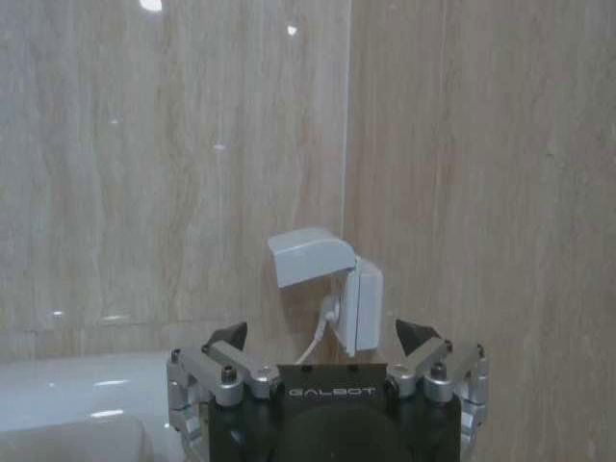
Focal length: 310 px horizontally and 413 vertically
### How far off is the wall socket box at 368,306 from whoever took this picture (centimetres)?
approx. 44.1 centimetres

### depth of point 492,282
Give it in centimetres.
approx. 26.5 centimetres

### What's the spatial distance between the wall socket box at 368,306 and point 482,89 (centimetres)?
approx. 24.9 centimetres

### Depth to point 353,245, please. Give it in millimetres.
approx. 535 millimetres

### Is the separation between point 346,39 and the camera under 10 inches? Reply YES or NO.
NO

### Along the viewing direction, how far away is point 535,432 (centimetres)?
approx. 22.6 centimetres

